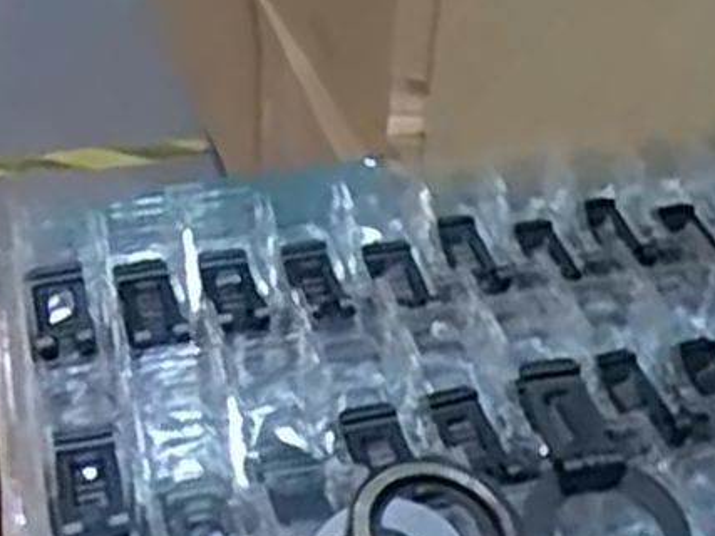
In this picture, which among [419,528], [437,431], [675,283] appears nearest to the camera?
[419,528]

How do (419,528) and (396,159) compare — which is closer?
(419,528)

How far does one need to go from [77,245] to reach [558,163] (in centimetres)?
22.3

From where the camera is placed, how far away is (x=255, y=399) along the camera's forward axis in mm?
515

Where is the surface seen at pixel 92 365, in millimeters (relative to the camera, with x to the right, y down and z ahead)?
(-102, 38, 511)

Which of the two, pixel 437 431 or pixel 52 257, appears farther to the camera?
pixel 52 257

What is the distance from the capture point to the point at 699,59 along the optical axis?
24.61 inches

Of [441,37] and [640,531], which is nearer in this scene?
[640,531]

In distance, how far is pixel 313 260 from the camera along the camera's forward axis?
581 millimetres

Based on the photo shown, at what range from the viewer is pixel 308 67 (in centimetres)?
113.2

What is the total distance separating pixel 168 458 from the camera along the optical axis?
51.2cm

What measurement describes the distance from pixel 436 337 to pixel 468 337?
0.045 feet

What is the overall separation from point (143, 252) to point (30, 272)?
0.155 ft

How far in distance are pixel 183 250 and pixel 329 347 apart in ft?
0.275

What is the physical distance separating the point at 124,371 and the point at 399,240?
0.511 feet

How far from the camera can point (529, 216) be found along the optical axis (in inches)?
24.21

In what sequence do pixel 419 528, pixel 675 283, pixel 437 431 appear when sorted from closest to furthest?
pixel 419 528 → pixel 437 431 → pixel 675 283

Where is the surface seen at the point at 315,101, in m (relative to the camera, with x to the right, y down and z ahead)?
(-0.037, -0.147, 1.154)

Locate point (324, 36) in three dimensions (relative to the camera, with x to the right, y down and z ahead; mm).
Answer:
(-28, -198, 1111)

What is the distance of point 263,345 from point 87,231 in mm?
103

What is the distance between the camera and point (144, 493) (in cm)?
47.6

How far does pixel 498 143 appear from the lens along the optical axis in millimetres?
638

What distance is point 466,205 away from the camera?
604 millimetres
